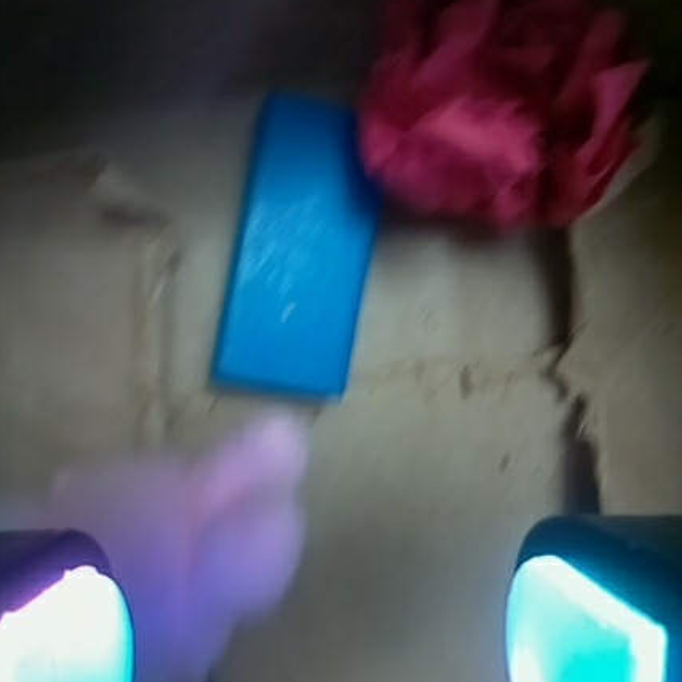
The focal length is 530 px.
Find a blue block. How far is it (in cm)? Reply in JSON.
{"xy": [296, 189], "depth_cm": 12.3}
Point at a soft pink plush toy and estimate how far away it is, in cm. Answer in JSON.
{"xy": [200, 534], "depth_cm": 13.0}
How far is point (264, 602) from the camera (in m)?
0.132
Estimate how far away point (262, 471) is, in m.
0.134
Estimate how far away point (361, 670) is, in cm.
13.3
